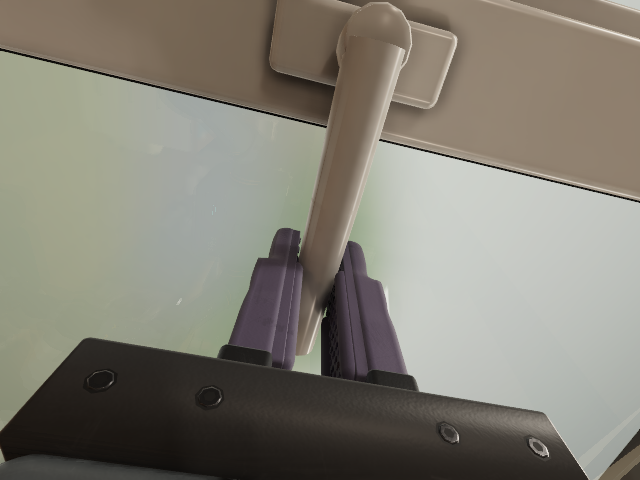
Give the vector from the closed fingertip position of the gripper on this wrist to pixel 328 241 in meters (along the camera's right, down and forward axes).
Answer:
(0.006, -0.009, -0.038)

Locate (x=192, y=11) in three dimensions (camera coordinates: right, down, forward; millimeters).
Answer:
(-49, -89, 128)

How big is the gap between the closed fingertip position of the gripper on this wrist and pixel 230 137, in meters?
0.179

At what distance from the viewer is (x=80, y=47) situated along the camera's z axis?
0.133m

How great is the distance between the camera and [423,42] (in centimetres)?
12.4

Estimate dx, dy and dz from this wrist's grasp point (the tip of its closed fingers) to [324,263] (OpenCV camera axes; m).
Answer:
(0.004, -0.001, -0.033)

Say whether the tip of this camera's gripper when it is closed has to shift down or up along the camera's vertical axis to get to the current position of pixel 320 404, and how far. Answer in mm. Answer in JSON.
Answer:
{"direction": "down", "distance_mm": 20}

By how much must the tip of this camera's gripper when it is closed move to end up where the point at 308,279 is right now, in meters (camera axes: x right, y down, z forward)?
(-0.002, 0.005, -0.029)

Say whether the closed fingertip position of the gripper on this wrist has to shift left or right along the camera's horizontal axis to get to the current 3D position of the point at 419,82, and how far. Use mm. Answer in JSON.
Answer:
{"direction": "right", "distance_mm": 42}

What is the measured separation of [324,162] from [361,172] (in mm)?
12

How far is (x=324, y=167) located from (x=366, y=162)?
0.014m

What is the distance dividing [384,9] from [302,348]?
0.407 ft

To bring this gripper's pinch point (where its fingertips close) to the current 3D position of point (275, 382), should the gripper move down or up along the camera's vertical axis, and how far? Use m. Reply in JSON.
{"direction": "down", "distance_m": 0.017}

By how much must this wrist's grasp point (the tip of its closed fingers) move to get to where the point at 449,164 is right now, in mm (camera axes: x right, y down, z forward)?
(119, -77, 142)

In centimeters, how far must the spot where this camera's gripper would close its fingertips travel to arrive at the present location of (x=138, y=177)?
22.3

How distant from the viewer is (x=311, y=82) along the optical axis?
139mm

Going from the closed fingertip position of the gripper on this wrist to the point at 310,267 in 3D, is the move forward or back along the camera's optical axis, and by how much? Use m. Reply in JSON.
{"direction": "back", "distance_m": 0.031}

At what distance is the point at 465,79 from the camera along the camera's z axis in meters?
0.139

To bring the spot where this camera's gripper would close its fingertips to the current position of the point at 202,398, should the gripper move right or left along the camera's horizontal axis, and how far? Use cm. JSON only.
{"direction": "left", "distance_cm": 1.7}

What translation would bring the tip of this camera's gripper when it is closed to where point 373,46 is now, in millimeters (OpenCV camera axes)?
(17, -62, -64)
